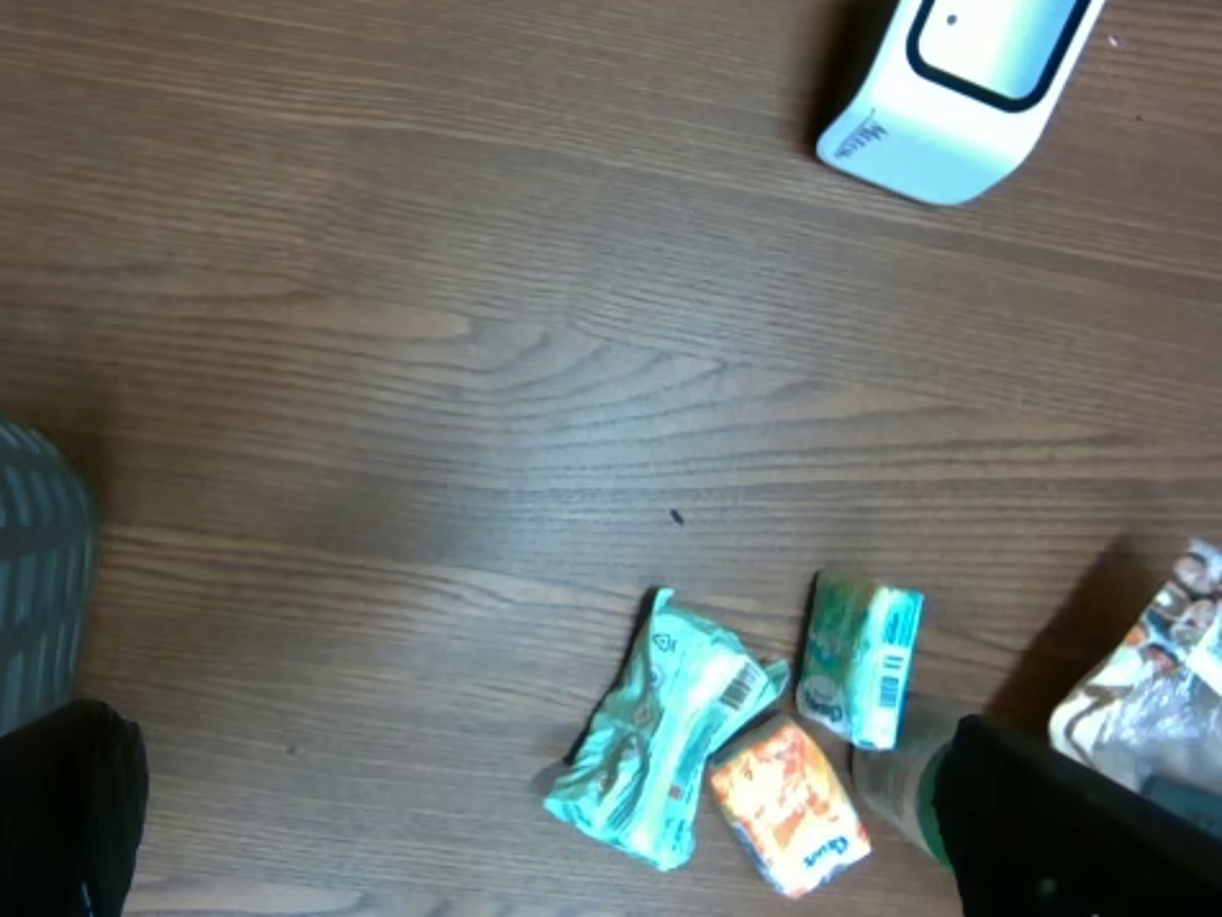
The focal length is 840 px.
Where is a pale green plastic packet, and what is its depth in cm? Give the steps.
Position in the image: (697, 684)
Opposite edges: (610, 843), (725, 631)
Span in pixels = sqrt((725 - 610)**2 + (843 - 631)**2) = 241 px
Actual span ~ 11.2 cm
Depth = focal length * actual span / span in pixels = 840 * 11.2 / 241 = 39.0 cm
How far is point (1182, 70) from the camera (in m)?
0.467
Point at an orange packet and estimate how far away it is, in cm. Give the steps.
Position in the image: (776, 789)
Opposite edges: (742, 837), (836, 774)
Span in pixels = sqrt((836 - 742)**2 + (837 - 774)**2) = 113 px
Actual span ~ 5.5 cm
Depth = focal length * actual span / span in pixels = 840 * 5.5 / 113 = 40.9 cm
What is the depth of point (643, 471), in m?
0.423
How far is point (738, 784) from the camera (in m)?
0.405
